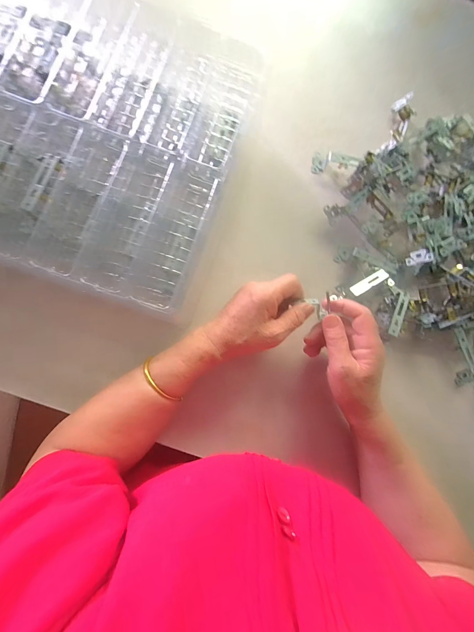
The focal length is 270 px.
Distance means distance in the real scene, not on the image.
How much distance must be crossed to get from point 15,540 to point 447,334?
0.53 metres

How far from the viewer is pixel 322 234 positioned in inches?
16.52

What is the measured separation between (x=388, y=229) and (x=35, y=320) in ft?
1.79

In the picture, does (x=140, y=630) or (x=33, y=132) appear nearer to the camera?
(x=140, y=630)

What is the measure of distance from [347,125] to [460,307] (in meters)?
0.35

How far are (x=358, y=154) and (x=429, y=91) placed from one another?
19.1 centimetres

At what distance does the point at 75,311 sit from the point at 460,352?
0.57 m

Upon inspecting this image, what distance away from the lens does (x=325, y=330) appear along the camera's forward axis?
1.052 feet

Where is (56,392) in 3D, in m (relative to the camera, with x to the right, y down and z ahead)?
(-0.249, 0.105, 0.370)

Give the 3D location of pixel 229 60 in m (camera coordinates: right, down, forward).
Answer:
(-0.010, -0.321, 0.336)

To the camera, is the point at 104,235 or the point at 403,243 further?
the point at 403,243

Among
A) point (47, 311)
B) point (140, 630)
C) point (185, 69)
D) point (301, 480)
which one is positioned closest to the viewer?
point (140, 630)

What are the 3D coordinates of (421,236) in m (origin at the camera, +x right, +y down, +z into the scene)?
(0.277, -0.120, 0.402)

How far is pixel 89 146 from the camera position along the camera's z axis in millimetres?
313

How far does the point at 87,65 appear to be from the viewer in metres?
0.33

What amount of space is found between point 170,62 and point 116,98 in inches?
3.25

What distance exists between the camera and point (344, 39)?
0.45 meters

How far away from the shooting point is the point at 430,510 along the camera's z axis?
31.5cm

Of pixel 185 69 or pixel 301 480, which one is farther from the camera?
pixel 185 69

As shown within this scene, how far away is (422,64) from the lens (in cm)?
48.1

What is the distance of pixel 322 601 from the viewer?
0.586 ft

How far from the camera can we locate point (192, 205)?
12.62 inches

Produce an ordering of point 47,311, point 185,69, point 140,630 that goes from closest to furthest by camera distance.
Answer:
point 140,630 < point 185,69 < point 47,311
